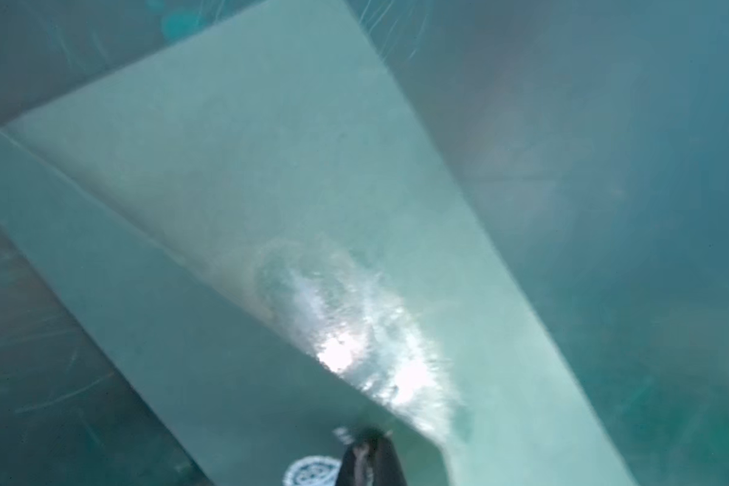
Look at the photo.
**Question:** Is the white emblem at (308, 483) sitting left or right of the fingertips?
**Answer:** left

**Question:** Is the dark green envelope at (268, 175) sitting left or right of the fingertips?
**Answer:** left

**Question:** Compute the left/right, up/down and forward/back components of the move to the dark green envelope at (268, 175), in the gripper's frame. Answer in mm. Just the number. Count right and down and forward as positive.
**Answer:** -30, -43, 48

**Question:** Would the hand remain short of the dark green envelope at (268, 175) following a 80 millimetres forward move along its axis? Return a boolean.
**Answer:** False

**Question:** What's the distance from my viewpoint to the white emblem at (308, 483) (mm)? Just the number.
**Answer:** 116

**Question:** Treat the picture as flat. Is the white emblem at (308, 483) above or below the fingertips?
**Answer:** Below

